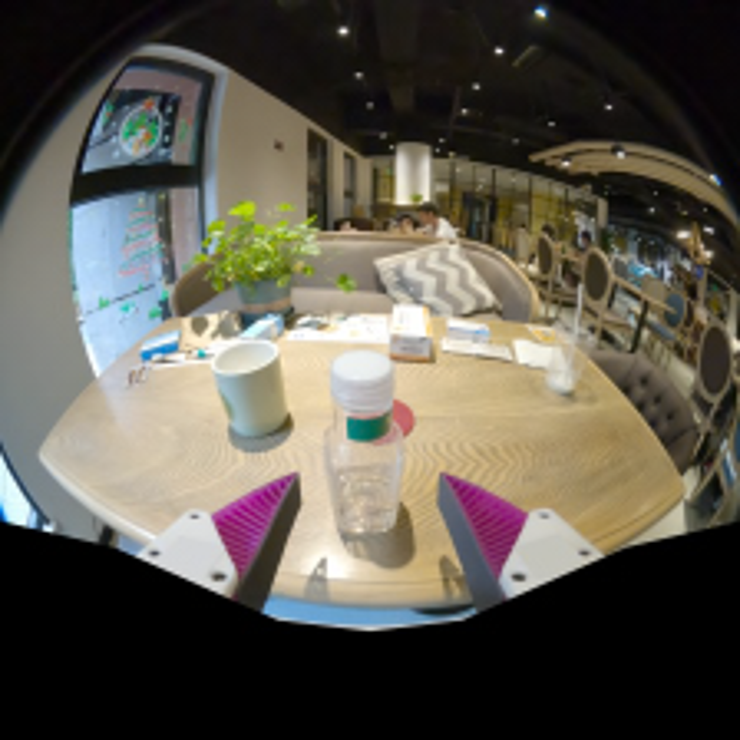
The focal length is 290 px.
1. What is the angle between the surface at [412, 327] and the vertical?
89 degrees
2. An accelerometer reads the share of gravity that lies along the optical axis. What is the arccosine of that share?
58 degrees
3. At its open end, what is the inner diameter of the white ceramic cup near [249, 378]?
7.9 cm
